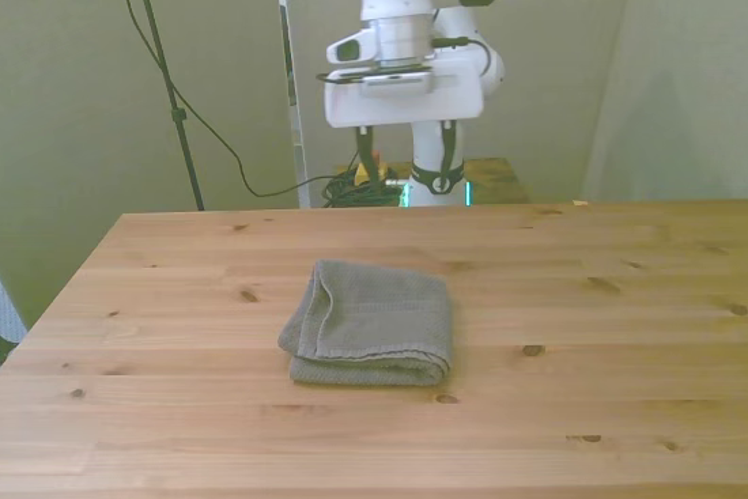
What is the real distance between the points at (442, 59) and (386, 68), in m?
0.07
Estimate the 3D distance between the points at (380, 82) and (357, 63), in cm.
3.9
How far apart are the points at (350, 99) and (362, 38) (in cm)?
7.8
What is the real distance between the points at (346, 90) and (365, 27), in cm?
7.9
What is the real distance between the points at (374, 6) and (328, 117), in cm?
14.7
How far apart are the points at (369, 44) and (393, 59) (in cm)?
3.4
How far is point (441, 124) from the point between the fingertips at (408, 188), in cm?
9.9
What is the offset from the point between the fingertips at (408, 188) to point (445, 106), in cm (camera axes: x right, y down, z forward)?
3.9, -9.4, -6.9
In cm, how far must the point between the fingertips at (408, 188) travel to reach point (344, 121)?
12.6
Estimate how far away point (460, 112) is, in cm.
66.9
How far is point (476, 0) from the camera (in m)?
0.67
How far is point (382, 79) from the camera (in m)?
0.67
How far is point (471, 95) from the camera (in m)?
0.66
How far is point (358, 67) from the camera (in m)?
0.66
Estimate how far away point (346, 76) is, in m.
0.67
